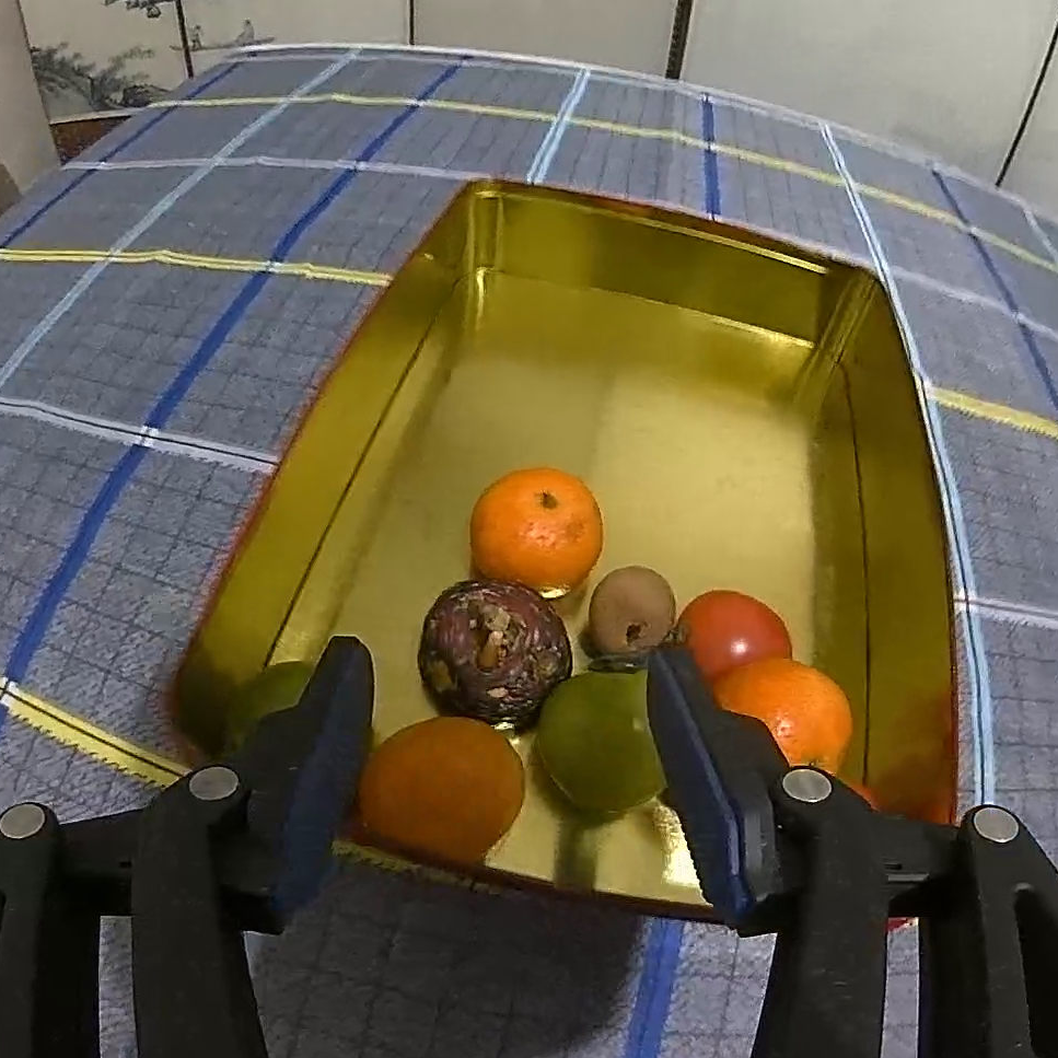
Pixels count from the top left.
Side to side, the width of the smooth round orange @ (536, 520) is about 1.4 inches.
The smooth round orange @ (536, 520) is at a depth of 7.0 inches.
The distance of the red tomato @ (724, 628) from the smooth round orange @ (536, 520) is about 2.2 inches.
